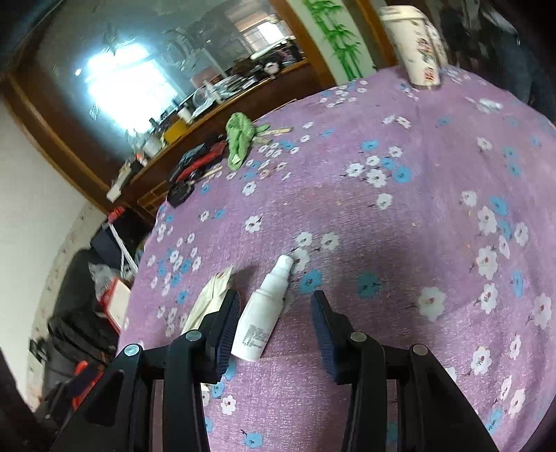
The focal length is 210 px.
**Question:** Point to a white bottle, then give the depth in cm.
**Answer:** (261, 318), 17.0 cm

